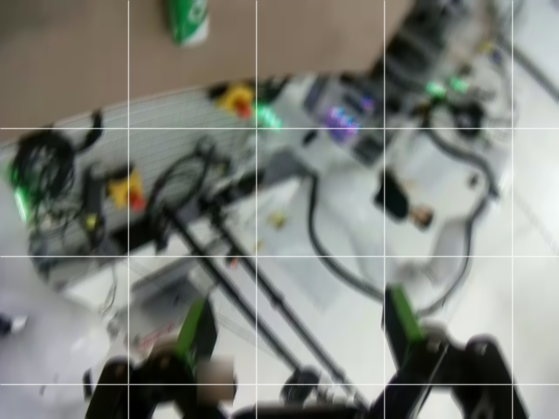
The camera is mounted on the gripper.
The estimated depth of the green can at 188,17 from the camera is 1.0 ft.
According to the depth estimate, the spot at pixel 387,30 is 2.4 ft from the camera.
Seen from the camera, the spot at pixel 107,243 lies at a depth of 2.8 ft.
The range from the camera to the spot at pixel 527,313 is 11.5 ft.
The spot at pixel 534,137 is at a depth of 9.4 ft.
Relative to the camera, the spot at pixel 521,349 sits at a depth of 11.3 ft.
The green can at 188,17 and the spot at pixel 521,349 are 17.5 ft apart.
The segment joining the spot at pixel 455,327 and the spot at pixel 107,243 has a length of 12.5 ft.
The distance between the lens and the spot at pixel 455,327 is 10.7 ft.
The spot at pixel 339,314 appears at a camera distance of 9.6 ft.
